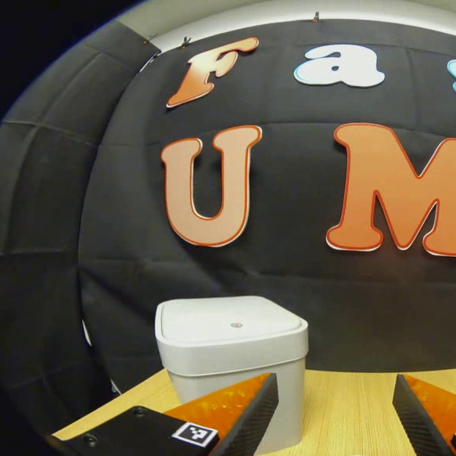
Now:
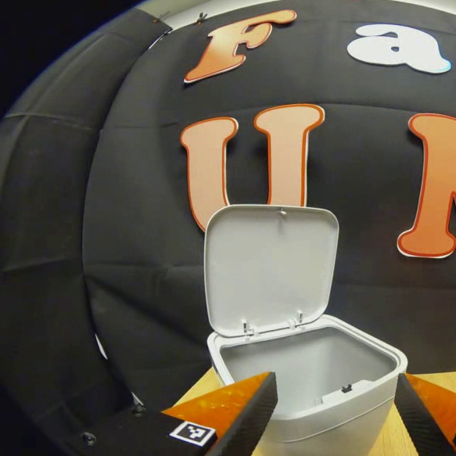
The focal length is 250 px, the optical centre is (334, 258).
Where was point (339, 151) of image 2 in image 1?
[279, 162]
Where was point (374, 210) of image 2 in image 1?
[305, 210]
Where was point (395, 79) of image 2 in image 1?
[331, 96]
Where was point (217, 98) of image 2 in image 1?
[189, 121]
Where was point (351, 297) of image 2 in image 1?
[292, 289]
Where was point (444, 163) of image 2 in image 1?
[366, 165]
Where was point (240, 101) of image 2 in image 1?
[205, 123]
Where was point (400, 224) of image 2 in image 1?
[329, 222]
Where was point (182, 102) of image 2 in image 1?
[164, 124]
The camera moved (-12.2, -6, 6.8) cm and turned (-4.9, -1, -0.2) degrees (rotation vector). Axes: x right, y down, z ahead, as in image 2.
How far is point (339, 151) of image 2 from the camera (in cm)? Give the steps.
Same point in image 1: (279, 162)
Lens distortion: too large to triangulate
Depth ≈ 40.7 cm
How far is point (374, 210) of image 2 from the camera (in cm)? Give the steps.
Same point in image 1: (305, 210)
Lens distortion: too large to triangulate
Depth ≈ 43.6 cm
